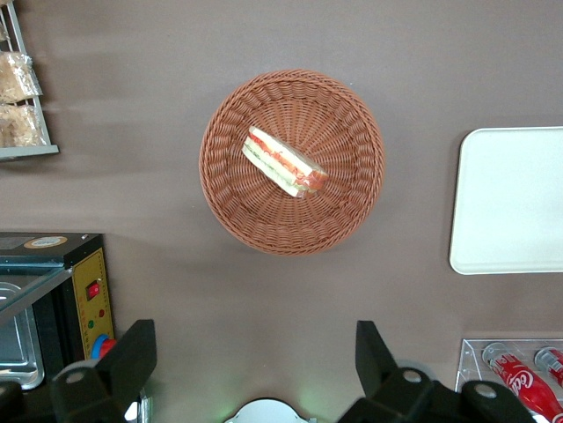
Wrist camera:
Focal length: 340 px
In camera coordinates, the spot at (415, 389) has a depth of 9.8 cm.
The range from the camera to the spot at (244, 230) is 58.0 cm.
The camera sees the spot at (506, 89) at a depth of 56.3 cm.
